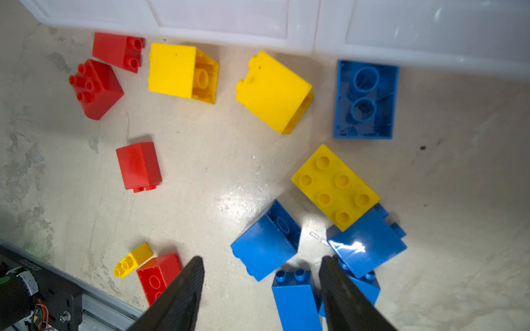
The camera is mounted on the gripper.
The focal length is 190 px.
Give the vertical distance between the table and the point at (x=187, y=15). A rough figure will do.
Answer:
around 0.04 m
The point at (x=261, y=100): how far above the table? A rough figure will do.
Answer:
around 0.03 m
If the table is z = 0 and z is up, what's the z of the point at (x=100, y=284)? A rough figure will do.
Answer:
around 0.00 m
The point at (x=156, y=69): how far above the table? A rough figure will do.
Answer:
around 0.03 m
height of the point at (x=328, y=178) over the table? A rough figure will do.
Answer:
around 0.02 m
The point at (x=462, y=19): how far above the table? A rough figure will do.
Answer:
around 0.04 m
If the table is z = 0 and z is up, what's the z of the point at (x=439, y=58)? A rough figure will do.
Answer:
around 0.04 m
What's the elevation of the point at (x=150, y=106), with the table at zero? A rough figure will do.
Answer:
around 0.00 m
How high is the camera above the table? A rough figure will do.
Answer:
around 0.15 m
